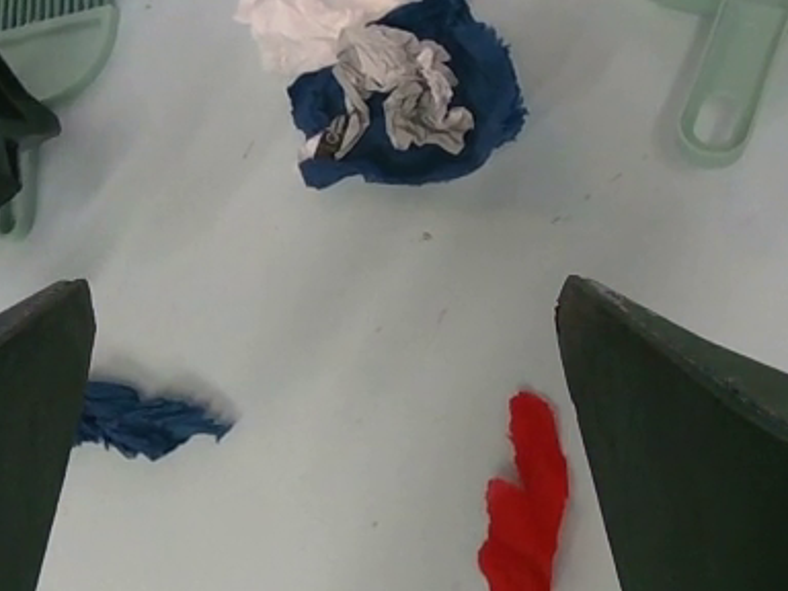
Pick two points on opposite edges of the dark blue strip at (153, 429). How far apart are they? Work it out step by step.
Physical span ≈ 2.8 cm
Edge pixels: (146, 457), (162, 395)
Span in pixels = sqrt((162 - 146)^2 + (457 - 395)^2) = 64 px
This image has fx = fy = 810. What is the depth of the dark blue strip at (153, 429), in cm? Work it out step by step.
Distance from the camera = focal length * physical span / span in pixels = 810 * 2.8 / 64 = 35.4 cm
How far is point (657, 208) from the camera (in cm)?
33.2
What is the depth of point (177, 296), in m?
0.396
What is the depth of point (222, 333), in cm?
38.2
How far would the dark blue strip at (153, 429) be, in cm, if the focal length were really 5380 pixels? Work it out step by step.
Distance from the camera = focal length * physical span / span in pixels = 5380 * 2.8 / 64 = 235.4 cm
